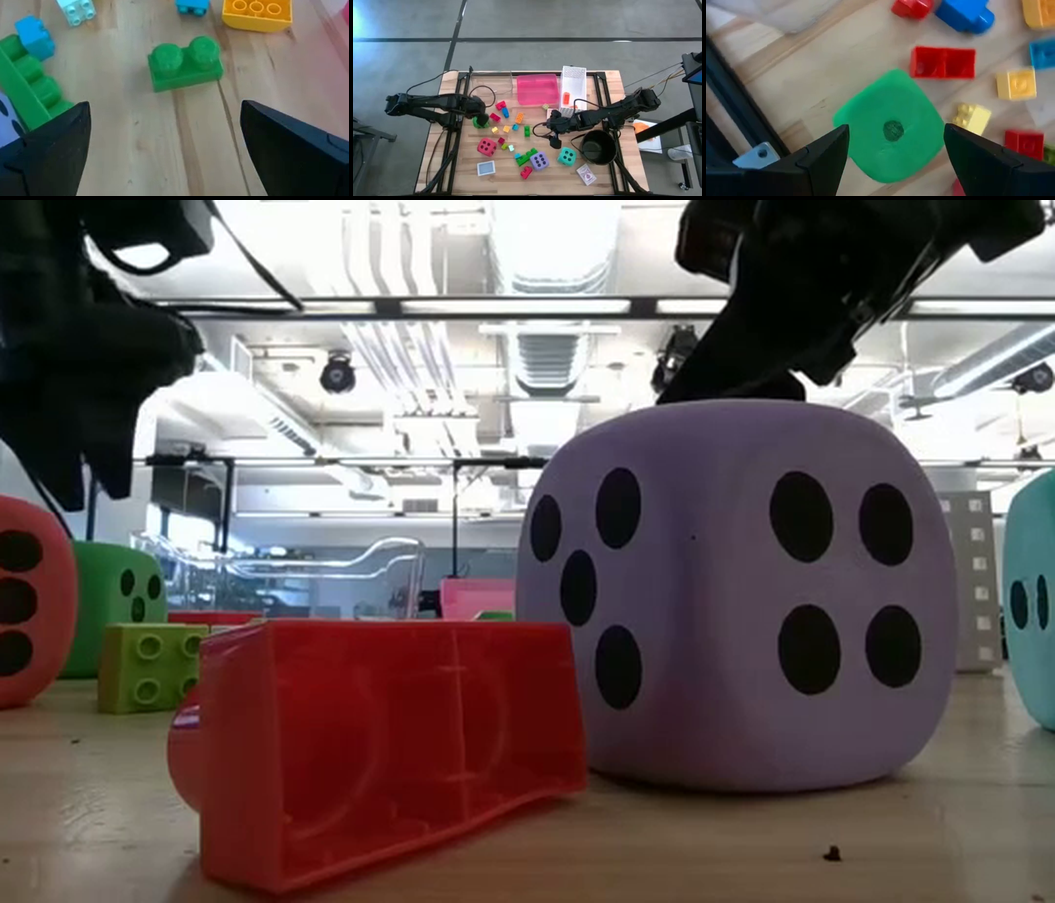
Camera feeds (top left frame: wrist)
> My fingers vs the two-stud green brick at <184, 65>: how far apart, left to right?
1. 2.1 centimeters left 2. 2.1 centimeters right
2
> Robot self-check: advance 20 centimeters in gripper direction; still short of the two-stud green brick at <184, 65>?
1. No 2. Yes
1
